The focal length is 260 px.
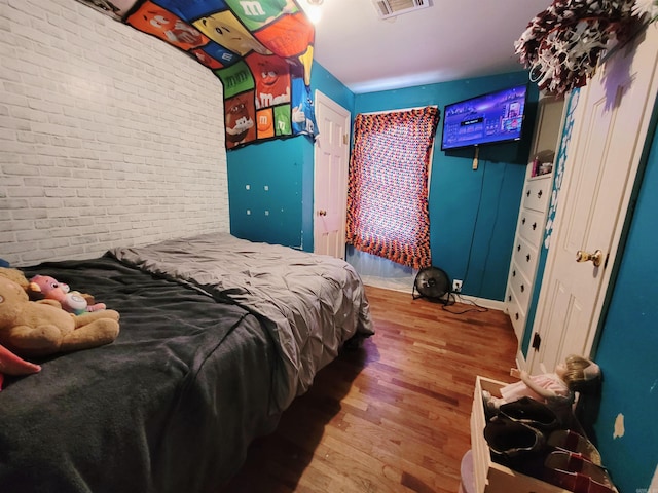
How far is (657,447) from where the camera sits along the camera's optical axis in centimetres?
64

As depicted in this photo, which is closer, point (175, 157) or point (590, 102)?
point (590, 102)

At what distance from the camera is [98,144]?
5.99ft

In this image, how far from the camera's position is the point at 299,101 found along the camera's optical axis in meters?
2.39

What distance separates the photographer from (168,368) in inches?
32.3

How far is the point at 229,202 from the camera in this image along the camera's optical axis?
2.97 metres

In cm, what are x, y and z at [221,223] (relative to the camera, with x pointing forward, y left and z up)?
(292, 121, 26)

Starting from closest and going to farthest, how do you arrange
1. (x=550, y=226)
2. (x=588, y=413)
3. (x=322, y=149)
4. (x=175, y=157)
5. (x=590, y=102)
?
(x=588, y=413) < (x=590, y=102) < (x=550, y=226) < (x=175, y=157) < (x=322, y=149)

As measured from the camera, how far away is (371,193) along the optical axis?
130 inches

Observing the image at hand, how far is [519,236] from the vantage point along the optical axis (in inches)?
103

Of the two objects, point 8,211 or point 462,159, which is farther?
point 462,159

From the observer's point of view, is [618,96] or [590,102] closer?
[618,96]

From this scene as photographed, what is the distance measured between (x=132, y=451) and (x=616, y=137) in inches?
76.4

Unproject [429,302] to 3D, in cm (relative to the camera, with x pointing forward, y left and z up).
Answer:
(306, -118, -66)

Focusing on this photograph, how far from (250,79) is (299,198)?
1.23m

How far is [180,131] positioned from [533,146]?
10.9 ft

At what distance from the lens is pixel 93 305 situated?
3.67 feet

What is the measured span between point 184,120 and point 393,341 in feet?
8.95

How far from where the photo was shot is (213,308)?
1.16 m

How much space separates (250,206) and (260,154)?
1.86 feet

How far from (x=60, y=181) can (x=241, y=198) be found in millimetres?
1435

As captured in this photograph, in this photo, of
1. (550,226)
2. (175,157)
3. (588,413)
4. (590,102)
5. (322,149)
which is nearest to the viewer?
(588,413)

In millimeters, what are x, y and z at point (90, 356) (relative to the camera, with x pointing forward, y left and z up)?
(813, 744, -346)
